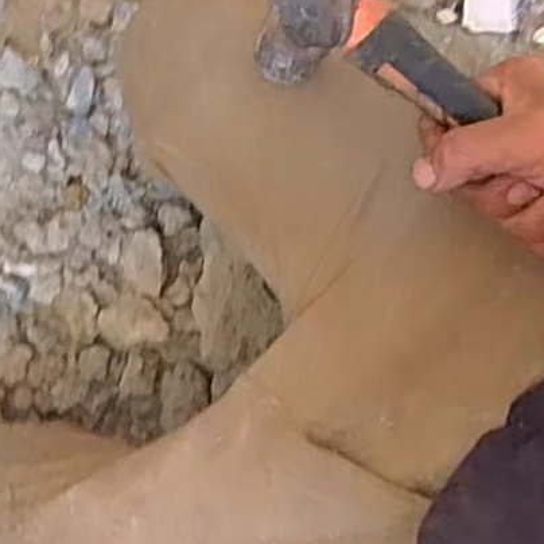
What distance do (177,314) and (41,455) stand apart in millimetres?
158

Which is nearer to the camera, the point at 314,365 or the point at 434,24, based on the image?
the point at 314,365

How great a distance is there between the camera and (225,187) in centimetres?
47.6

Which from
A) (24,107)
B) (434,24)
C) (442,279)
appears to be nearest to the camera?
(442,279)

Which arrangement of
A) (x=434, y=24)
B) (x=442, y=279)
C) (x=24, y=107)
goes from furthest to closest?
(x=434, y=24)
(x=24, y=107)
(x=442, y=279)

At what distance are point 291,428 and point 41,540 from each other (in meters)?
0.17

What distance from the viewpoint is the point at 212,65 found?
1.524 ft

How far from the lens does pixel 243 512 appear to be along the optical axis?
460mm

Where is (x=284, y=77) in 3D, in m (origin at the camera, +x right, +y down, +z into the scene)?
(0.007, -0.106, 0.437)

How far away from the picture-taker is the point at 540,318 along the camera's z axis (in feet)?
1.44

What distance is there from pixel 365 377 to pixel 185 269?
0.761 feet

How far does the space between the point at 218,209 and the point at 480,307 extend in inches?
6.19

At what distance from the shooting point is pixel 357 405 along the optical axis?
446mm

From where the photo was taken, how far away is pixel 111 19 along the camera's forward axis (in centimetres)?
63.7

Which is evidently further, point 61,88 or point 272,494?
point 61,88

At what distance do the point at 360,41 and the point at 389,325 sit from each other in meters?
0.15

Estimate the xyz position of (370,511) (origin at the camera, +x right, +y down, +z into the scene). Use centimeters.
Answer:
(5.0, 12.4, 45.0)

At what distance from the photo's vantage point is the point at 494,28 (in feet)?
2.23

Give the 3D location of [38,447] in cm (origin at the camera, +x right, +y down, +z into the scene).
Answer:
(-16.1, 11.9, 55.8)

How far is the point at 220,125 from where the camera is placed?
46.4cm

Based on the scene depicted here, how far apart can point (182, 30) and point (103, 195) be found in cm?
19.5

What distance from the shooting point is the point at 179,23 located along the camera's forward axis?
0.47 meters
